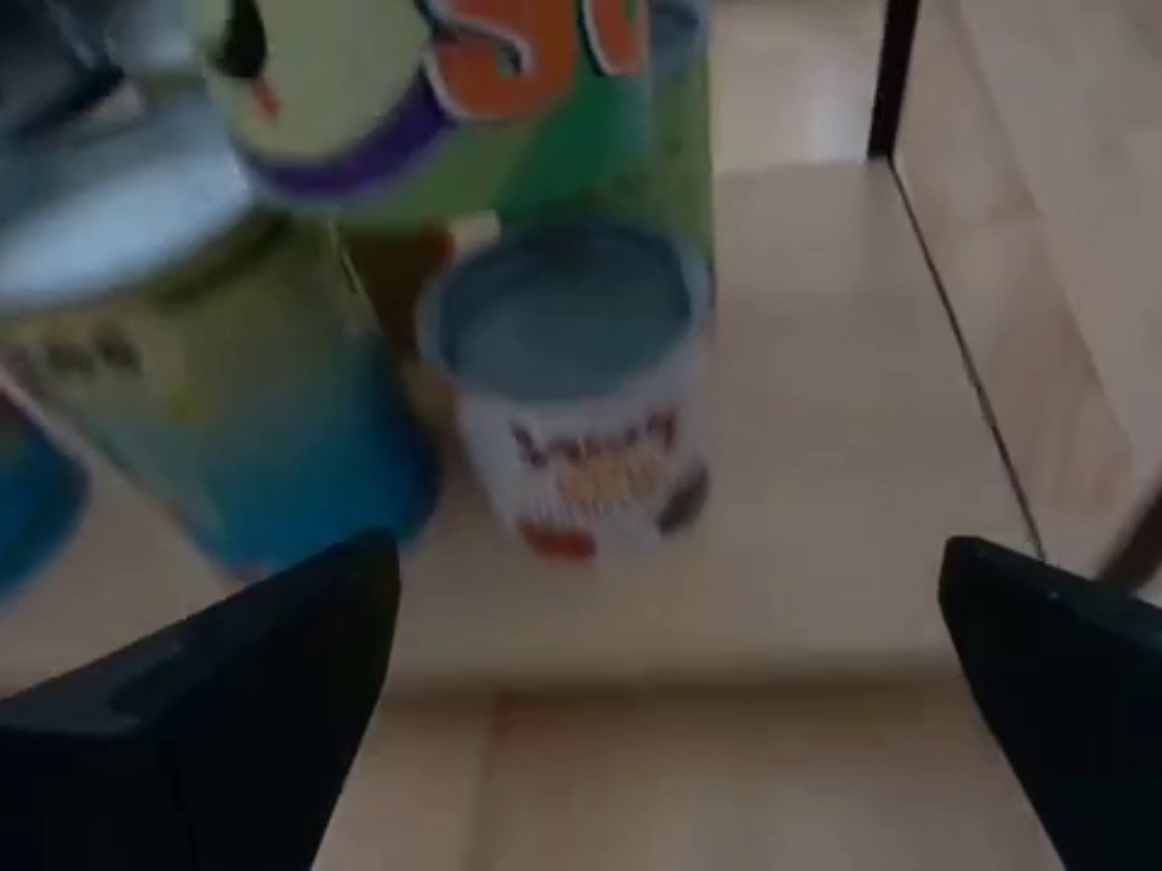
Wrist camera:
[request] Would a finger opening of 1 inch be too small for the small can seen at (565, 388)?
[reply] Yep.
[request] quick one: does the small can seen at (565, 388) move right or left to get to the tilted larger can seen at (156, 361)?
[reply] left
